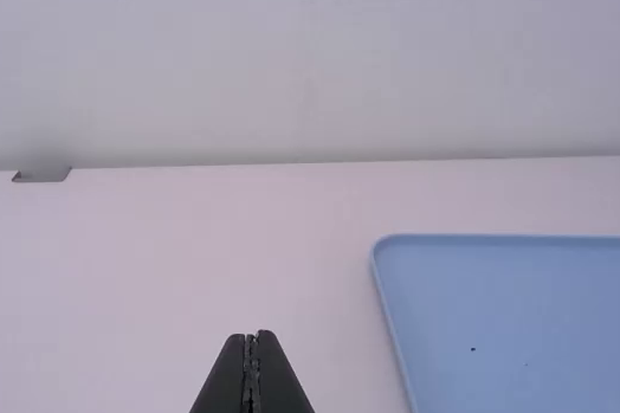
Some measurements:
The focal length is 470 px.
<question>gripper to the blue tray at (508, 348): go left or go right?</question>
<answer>right</answer>
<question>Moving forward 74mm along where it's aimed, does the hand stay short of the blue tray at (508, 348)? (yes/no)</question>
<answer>yes</answer>
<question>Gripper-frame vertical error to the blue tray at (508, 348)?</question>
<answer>down: 171mm</answer>
